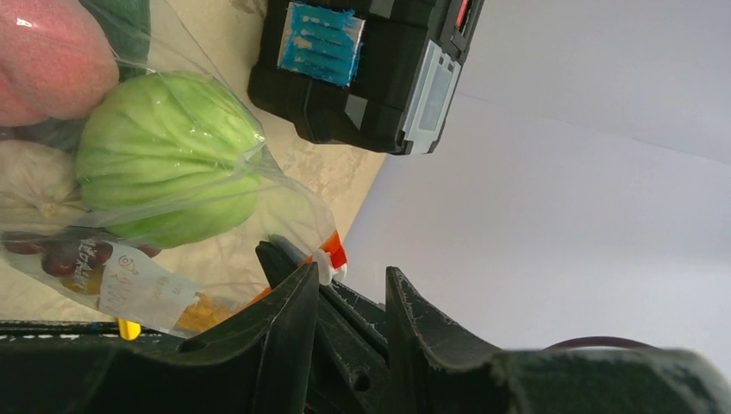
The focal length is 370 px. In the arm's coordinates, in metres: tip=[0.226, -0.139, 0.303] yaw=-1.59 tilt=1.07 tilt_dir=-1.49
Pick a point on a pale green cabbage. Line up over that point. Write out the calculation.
Pale green cabbage: pixel (171, 129)
Where the gripper would land: (196, 197)
Error right in the picture ≈ 0.010 m, after correcting for the viewing angle (in raw pixels, the point is left of the landing spot)
Error up in the picture ≈ 0.027 m
Picture right, in the arm's axes = (cos(yaw), sin(yaw)) = (cos(-1.59), sin(-1.59)) = (-0.019, -1.000)
Picture up, in the arm's axes = (-sin(yaw), cos(yaw)) = (1.000, -0.019)
Move = error right × picture right + error up × picture up = 0.010 × (-0.019, -1.000) + 0.027 × (1.000, -0.019) = (0.027, -0.011) m
Target = tip + move = (0.226, -0.139) + (0.027, -0.011) = (0.253, -0.150) m
Distance to move = √(0.027² + (-0.011)²) = 0.029 m
Lined up before the move (within 0.02 m)? 0.029 ≥ 0.02, so no
